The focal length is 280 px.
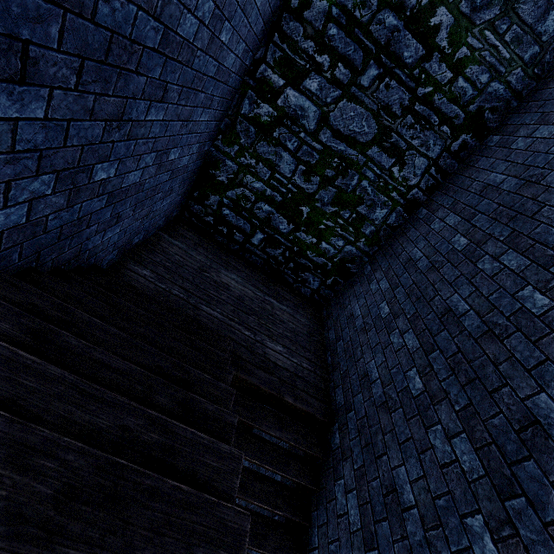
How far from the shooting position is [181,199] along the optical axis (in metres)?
5.56

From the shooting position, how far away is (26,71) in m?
1.35

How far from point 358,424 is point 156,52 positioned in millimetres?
4593

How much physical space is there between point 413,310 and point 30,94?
4.44m

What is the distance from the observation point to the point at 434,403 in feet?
9.85

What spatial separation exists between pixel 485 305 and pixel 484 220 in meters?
1.42

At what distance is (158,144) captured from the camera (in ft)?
10.4

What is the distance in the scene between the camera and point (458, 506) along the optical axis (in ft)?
7.65

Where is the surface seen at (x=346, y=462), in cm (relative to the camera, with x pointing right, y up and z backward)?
(91, -242, -361)

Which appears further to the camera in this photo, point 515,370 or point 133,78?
point 515,370

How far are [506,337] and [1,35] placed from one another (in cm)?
410

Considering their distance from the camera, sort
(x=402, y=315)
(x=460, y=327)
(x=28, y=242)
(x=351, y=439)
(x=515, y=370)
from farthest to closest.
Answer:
(x=402, y=315), (x=351, y=439), (x=460, y=327), (x=515, y=370), (x=28, y=242)

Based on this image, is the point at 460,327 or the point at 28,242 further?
the point at 460,327

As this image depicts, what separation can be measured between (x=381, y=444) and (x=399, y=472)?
38 cm

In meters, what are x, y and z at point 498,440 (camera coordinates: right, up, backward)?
(1.87, -1.38, -2.34)

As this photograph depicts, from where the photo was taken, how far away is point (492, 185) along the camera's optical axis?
4.04 metres

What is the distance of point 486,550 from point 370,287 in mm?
3844

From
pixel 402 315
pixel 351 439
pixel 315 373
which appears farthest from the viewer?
pixel 315 373

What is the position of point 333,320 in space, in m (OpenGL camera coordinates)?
(1.23, -0.95, -6.01)

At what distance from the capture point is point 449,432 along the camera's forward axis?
8.90 ft

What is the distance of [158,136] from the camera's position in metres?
3.04

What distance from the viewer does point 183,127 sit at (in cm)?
353

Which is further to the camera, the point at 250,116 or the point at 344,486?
the point at 250,116
